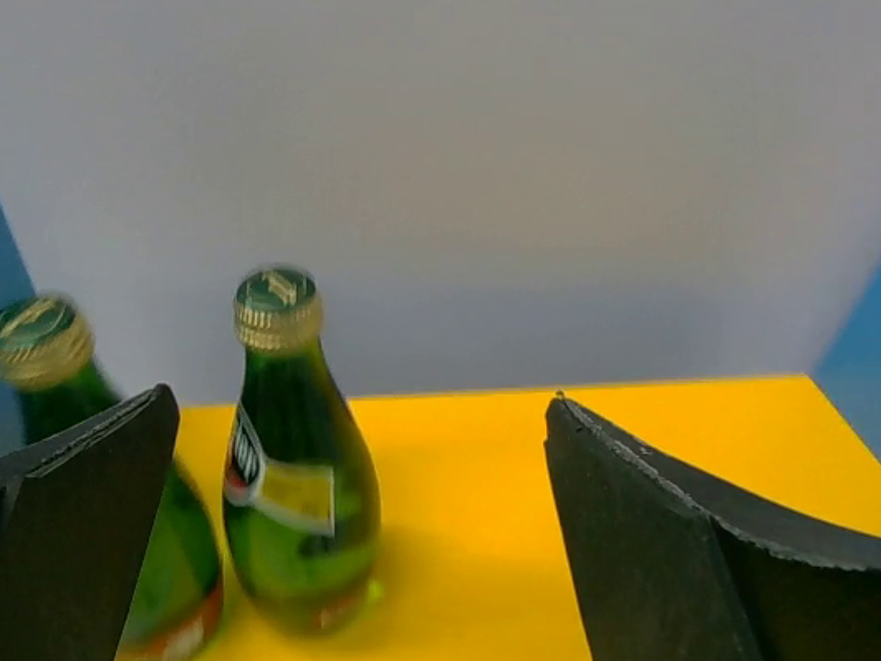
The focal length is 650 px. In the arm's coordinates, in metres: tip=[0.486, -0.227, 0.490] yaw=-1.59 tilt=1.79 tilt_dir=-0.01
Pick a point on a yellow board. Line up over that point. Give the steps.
Yellow board: at (471, 638)
Where the gripper would land: below the picture
Offset right in the picture: about 0.055 m
Offset up in the picture: about 0.046 m
Picture right, in the arm's axes = (cos(yaw), sin(yaw)) = (cos(-1.59), sin(-1.59)) = (-0.019, -1.000)
Picture up, in the arm's axes = (-sin(yaw), cos(yaw)) = (1.000, -0.019)
Move = offset right * picture right + offset up * picture up = 0.055 * (-0.019, -1.000) + 0.046 * (1.000, -0.019) = (0.045, -0.056) m
New position = tip + move = (0.486, -0.227) + (0.045, -0.056) = (0.531, -0.283) m
Distance to move = sqrt(0.045^2 + (-0.056)^2) = 0.072 m
Lined up before moving (within 0.02 m)? 0.072 >= 0.02, so no
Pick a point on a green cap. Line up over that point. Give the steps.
Green cap: at (279, 302)
Where the gripper would land: below the picture
Offset right in the picture: about -0.027 m
Offset up in the picture: about 0.053 m
Picture right, in the arm's axes = (cos(yaw), sin(yaw)) = (cos(-1.59), sin(-1.59)) = (-0.019, -1.000)
Picture up, in the arm's axes = (-sin(yaw), cos(yaw)) = (1.000, -0.019)
Move = offset right * picture right + offset up * picture up = -0.027 * (-0.019, -1.000) + 0.053 * (1.000, -0.019) = (0.054, 0.026) m
New position = tip + move = (0.486, -0.227) + (0.054, 0.026) = (0.540, -0.201) m
Distance to move = sqrt(0.054^2 + 0.026^2) = 0.060 m
Lined up before moving (within 0.02 m)? 0.060 >= 0.02, so no
